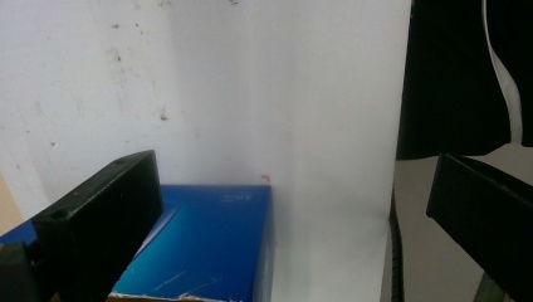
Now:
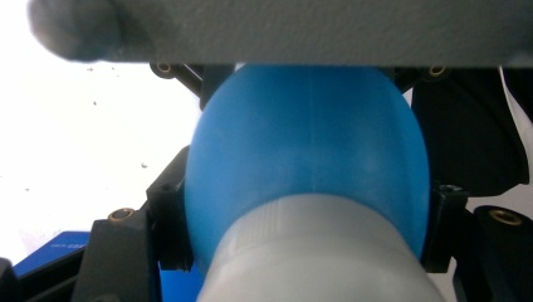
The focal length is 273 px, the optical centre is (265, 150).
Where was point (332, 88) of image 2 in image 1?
out of view
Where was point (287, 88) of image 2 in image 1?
out of view
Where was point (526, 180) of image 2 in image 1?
[509, 139]
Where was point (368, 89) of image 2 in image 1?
out of view
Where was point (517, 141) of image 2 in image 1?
[500, 98]
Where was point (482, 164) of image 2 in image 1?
[469, 121]
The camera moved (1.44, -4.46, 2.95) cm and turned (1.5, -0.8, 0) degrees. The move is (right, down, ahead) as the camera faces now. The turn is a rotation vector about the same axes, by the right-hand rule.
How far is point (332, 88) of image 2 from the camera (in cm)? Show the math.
Same point in image 1: out of view, so can't triangulate
Estimated depth ≈ 6.2 cm
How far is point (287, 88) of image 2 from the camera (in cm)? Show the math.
Same point in image 1: out of view, so can't triangulate
Estimated depth ≈ 6.3 cm
